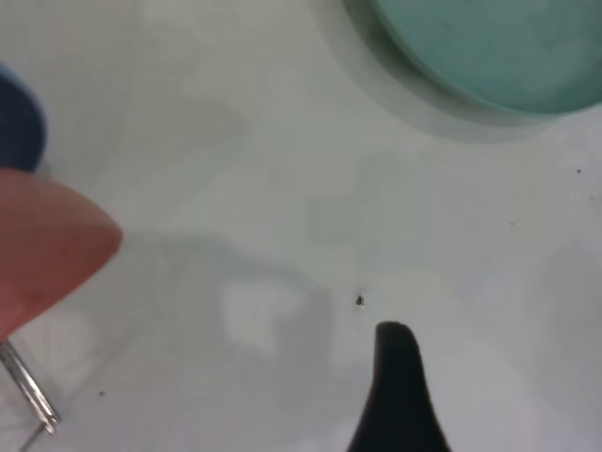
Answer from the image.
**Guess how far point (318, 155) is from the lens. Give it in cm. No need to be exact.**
29 cm

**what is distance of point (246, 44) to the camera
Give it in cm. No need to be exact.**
28 cm

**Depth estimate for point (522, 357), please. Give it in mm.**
316 mm

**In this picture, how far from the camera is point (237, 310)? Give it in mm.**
270 mm

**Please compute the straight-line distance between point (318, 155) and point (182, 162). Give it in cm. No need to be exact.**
7 cm

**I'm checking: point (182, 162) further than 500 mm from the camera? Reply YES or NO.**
NO

